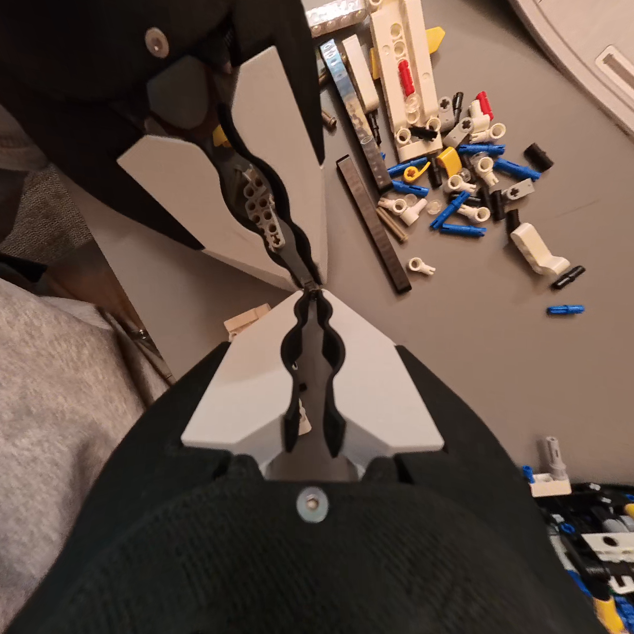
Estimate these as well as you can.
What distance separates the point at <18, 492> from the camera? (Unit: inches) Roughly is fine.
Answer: It's about 6 in away.
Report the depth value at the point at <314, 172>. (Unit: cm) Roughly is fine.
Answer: About 12 cm from the camera.
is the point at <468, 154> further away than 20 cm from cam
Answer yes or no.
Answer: no
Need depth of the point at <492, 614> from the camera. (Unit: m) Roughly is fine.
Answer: 0.04 m or so.
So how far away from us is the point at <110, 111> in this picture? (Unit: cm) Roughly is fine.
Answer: That's 8 cm.
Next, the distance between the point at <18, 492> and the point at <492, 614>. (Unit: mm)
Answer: Looks like 240 mm.
